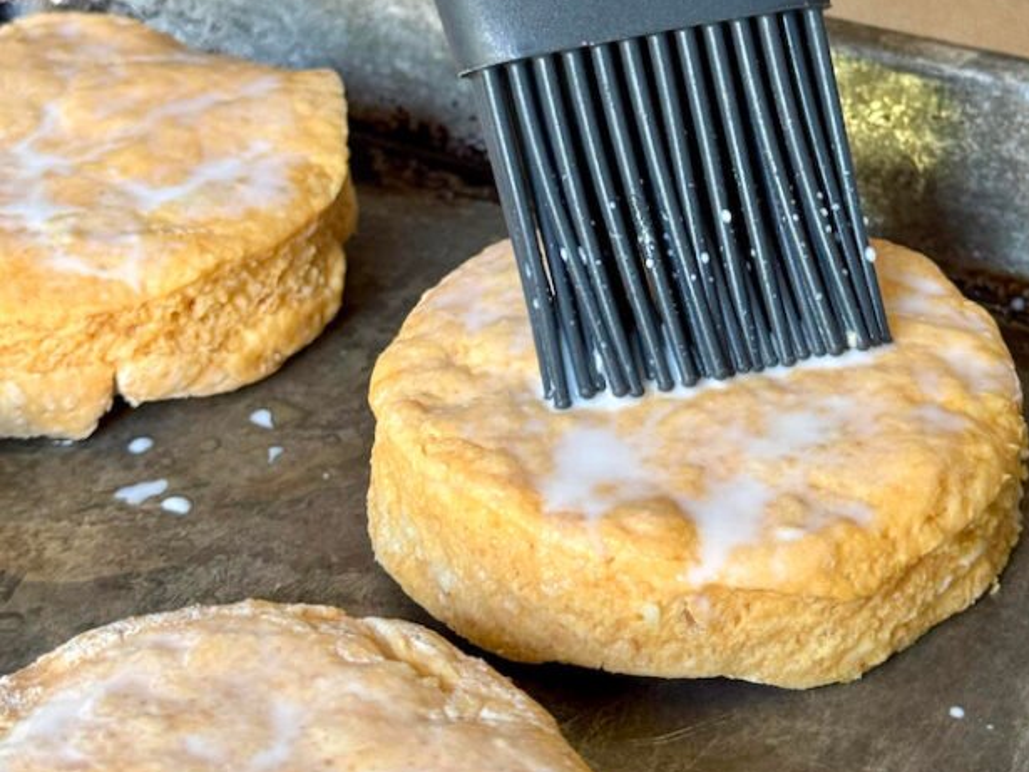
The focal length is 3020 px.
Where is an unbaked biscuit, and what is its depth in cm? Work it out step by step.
Position in the image: (700, 491)
Edges: (368, 491), (1019, 491)
Size in pixels = 1019 - 368 = 651 px
Actual size: about 7.3 cm
Distance from the camera = focal length * actual size / size in pixels = 3020 * 7.3 / 651 = 33.9 cm
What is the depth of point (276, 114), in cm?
40.2
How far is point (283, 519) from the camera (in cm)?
36.1
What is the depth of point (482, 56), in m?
0.342
